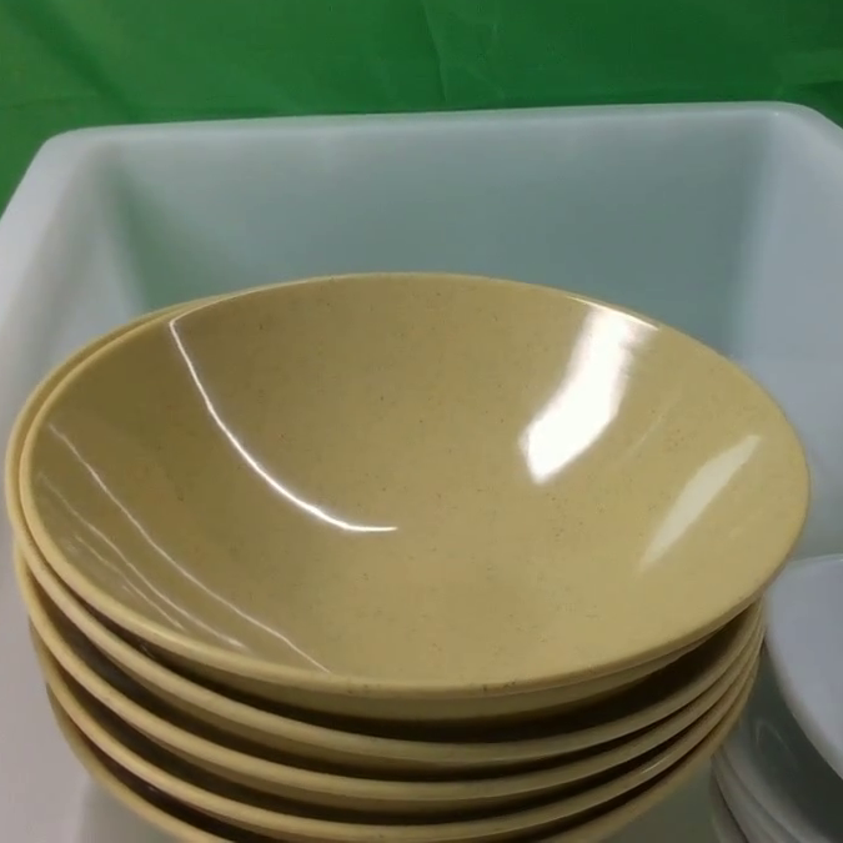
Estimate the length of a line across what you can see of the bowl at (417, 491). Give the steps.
True size ≈ 20.6 cm
Edges: (19, 498), (807, 498)
Size in the image = 807 - 19 = 788 px
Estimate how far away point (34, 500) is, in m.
0.286
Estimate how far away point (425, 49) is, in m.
0.589
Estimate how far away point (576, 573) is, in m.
0.377
